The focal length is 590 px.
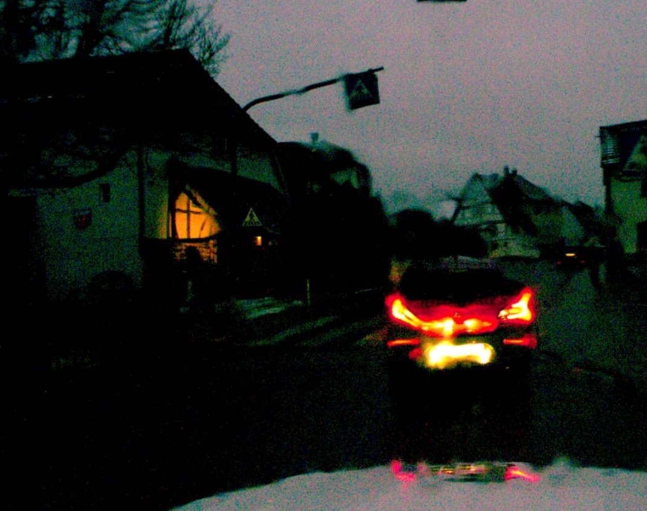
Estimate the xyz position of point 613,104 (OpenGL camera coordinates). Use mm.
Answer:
(4351, 2246, -8119)

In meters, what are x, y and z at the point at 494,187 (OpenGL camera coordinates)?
(22.19, 8.68, -73.24)

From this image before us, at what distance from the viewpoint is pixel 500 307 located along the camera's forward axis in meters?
6.18

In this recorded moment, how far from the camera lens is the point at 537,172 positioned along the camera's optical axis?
27.8ft

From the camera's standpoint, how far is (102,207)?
76.9 feet

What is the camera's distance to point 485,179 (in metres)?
72.9

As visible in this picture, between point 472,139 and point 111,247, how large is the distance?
19258 millimetres

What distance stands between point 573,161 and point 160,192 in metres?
17.8

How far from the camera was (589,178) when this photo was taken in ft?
27.4

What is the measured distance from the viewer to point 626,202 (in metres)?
30.4

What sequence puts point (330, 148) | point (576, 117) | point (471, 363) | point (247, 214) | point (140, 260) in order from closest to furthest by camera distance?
point (471, 363)
point (576, 117)
point (247, 214)
point (140, 260)
point (330, 148)

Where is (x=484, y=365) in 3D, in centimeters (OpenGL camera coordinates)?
(171, -115, -605)

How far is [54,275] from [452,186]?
21082 mm

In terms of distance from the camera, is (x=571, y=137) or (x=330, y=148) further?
(x=330, y=148)

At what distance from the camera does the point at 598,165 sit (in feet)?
27.3

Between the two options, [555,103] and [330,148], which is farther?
[330,148]

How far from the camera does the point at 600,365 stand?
22.8 ft

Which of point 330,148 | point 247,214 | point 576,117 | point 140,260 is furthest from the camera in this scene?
point 330,148

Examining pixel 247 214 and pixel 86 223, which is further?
pixel 86 223

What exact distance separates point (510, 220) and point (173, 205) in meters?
52.6

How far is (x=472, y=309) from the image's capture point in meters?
6.21

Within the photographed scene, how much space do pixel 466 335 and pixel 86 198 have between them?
20.3 m

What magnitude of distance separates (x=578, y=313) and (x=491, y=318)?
7060 millimetres
